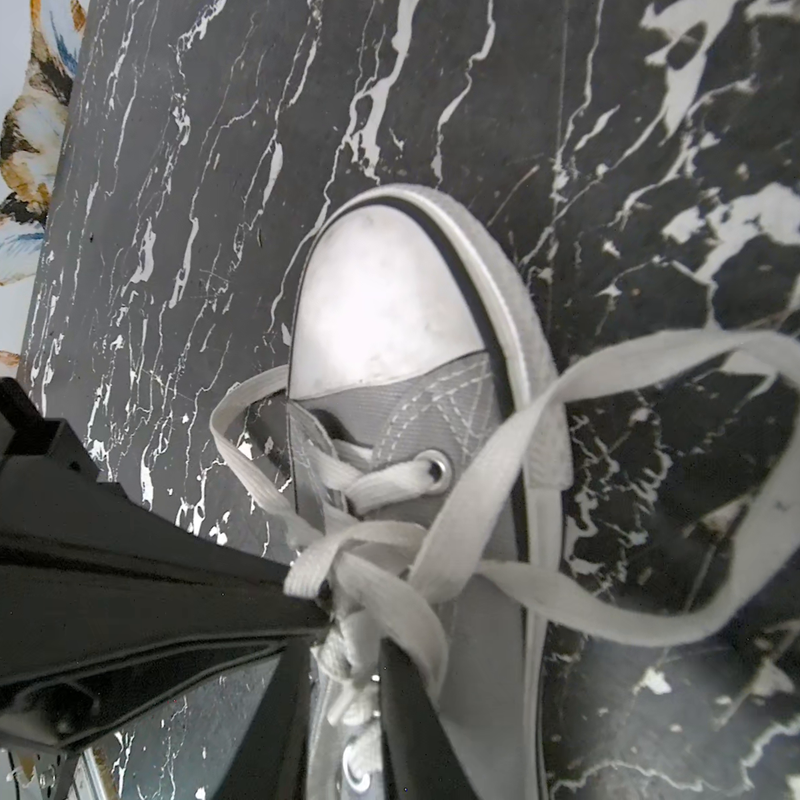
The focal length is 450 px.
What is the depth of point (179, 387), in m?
0.265
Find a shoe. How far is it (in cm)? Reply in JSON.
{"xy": [425, 390], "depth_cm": 10.7}
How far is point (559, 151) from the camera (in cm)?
13.1
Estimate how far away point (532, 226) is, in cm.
13.5
